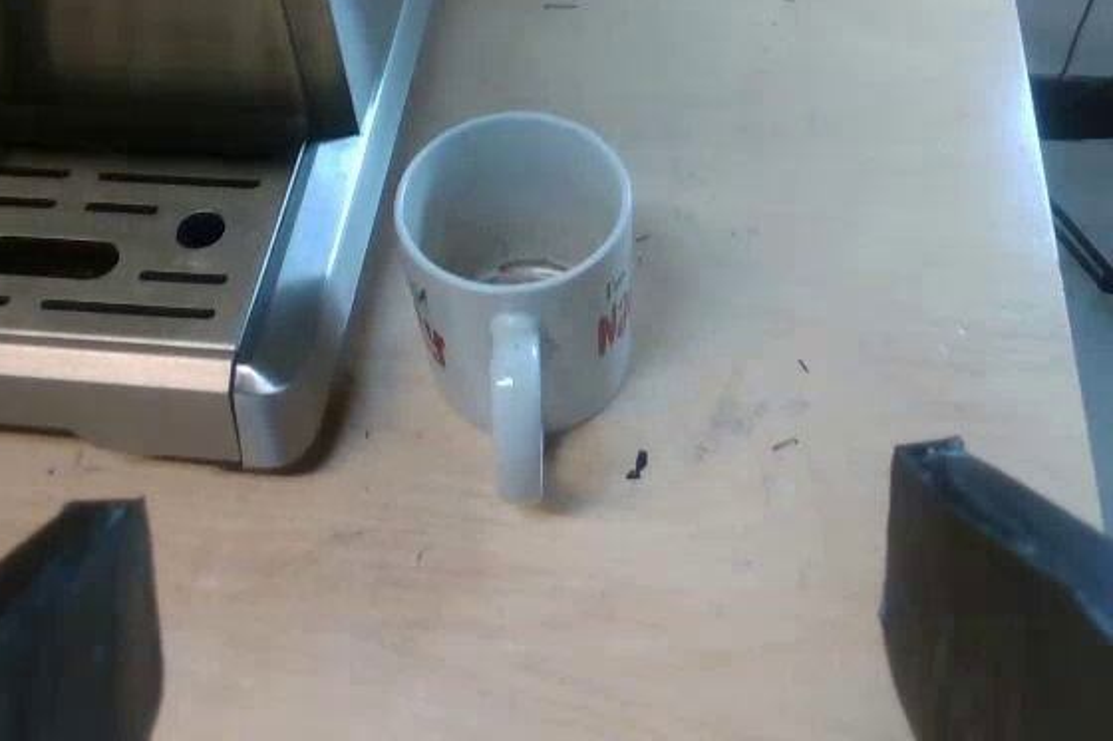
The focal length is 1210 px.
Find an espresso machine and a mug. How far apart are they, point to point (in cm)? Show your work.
Espresso machine: at (134, 6), depth ≈ 45.5 cm
Mug: at (513, 203), depth ≈ 46.3 cm
Offset in the image plane ≈ 15.9 cm
Depth offset = 46.3 - 45.5 = 0.8 cm
Total distance = sqrt(offset in the image plane^2 + depth offset^2) = sqrt(15.9^2 + 0.8^2) = 15.9 cm
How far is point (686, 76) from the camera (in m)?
0.577
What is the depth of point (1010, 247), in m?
0.502
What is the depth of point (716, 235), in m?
0.518
